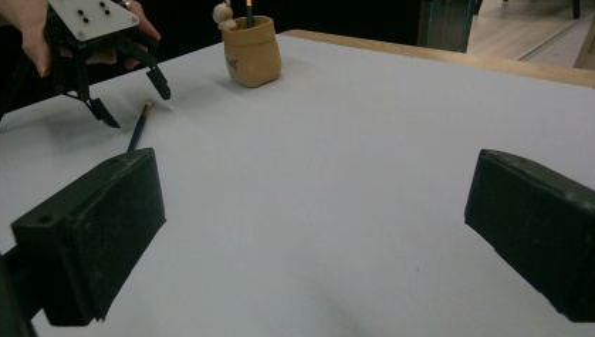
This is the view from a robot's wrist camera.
the spot at (398,91) distance from lens: 0.357 metres
more distant: the spot at (206,317) or the spot at (141,90): the spot at (141,90)
the spot at (142,317) distance to camera: 0.175 metres
the spot at (415,63)/the spot at (456,313) farther from lens: the spot at (415,63)
